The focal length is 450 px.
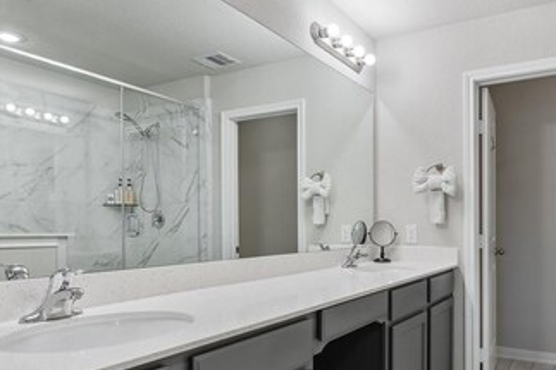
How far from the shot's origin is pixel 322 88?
2.58 meters

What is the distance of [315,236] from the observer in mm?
2504

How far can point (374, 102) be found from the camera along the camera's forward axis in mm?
3075

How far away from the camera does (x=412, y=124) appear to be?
291cm

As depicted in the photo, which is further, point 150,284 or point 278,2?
point 278,2

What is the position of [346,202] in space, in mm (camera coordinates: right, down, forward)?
(433, 112, 2702)

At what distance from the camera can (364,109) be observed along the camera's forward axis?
297 cm

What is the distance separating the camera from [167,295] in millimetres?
1679

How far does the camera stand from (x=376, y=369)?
5.94ft

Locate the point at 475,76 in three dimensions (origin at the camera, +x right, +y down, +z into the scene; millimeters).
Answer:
(1231, -664, 2690)

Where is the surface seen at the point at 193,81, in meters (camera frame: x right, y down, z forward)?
(-0.31, -0.39, 1.90)

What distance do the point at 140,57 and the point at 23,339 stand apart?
3.21 feet

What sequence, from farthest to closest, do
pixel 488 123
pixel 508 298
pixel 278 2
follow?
pixel 508 298 > pixel 488 123 > pixel 278 2

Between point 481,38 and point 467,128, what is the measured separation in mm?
560

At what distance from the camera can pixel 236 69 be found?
2.07m

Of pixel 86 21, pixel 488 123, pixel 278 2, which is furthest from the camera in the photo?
pixel 488 123

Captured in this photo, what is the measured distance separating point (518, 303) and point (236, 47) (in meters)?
2.87

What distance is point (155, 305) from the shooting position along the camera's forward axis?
1.49 meters

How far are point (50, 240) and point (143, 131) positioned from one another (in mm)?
475

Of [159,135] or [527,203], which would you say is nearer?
[159,135]

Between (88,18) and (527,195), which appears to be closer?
(88,18)

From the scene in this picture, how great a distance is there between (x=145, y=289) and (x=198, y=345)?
68cm

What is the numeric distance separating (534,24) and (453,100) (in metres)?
0.61
